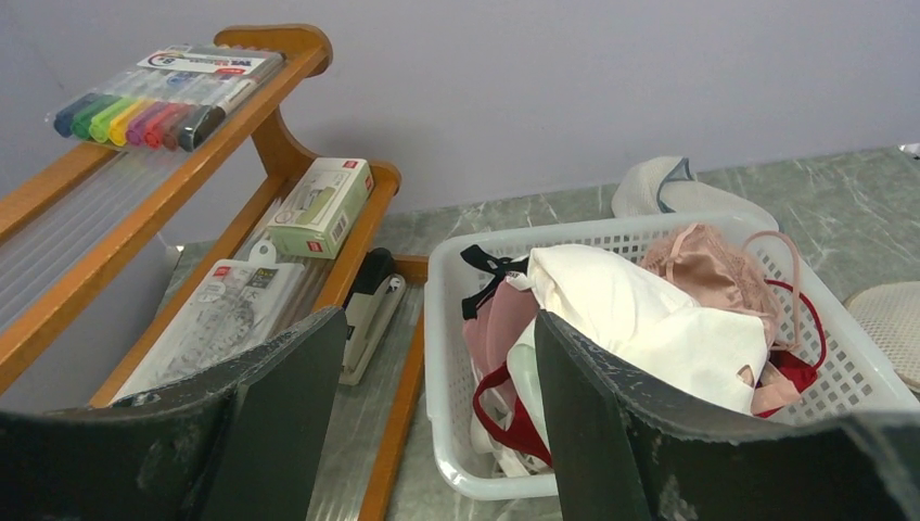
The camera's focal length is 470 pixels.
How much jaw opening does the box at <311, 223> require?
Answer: About 6.4 cm.
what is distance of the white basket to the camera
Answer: About 36.2 cm.
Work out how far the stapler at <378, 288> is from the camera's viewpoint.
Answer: About 51.7 cm.
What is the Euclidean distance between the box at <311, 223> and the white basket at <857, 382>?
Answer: About 45.7 cm.
